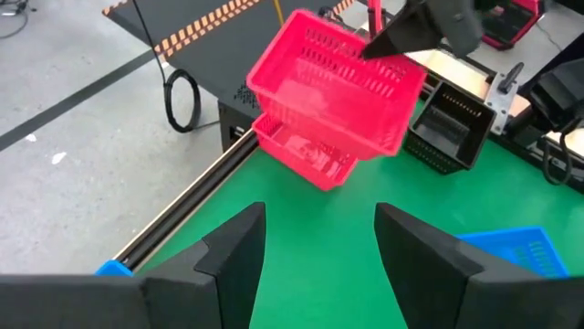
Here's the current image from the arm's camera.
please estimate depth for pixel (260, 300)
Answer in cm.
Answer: I'd say 36.1 centimeters.
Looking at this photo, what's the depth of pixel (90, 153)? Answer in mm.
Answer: Somewhere near 1299 millimeters.
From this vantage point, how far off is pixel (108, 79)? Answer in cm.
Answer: The camera is 150.4 centimeters from pixel (108, 79).
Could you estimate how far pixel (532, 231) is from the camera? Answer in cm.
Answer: Looks like 40.9 centimeters.
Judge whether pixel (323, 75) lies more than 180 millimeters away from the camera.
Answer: yes
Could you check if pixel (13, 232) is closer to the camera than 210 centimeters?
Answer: yes
